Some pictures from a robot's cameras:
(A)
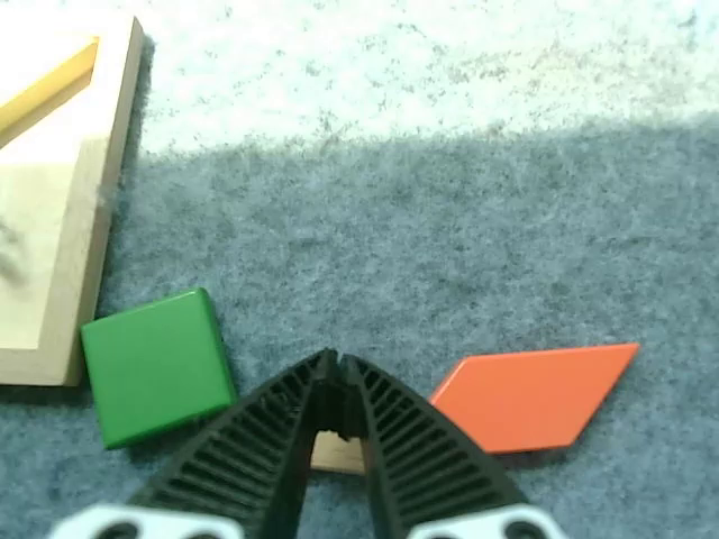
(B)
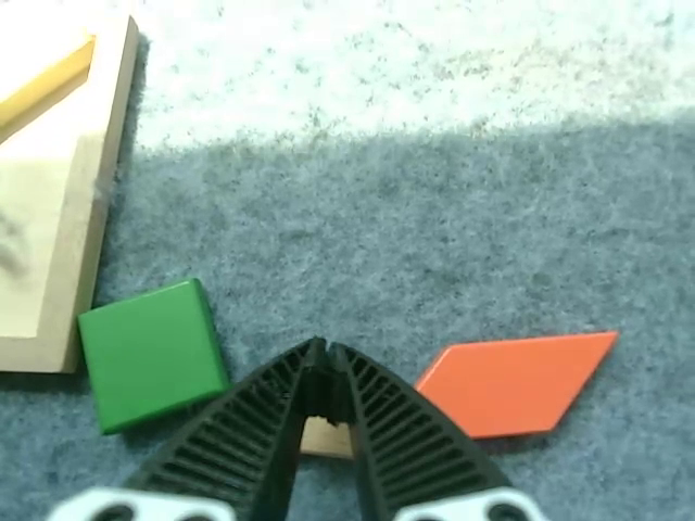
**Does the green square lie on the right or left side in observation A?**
left

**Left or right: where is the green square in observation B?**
left

